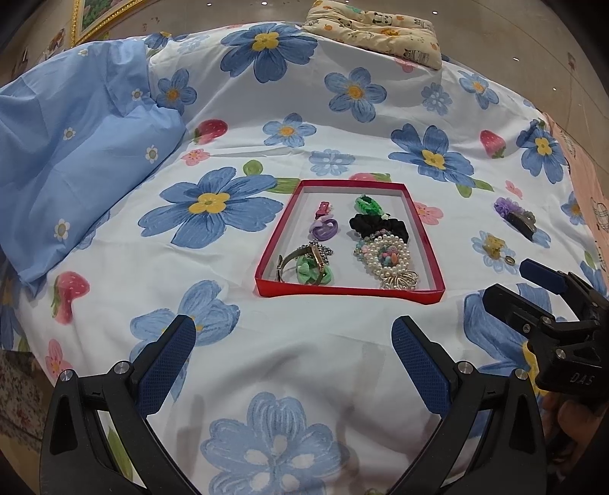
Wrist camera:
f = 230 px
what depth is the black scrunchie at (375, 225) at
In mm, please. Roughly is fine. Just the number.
331

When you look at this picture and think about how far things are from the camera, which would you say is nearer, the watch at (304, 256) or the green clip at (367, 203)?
watch

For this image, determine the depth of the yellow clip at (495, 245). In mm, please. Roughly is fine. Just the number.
285

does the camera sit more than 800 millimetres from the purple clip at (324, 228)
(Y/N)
N.

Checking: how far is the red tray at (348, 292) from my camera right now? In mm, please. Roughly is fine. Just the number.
231

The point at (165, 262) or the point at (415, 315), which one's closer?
point at (415, 315)

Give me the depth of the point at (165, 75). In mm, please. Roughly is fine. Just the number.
528

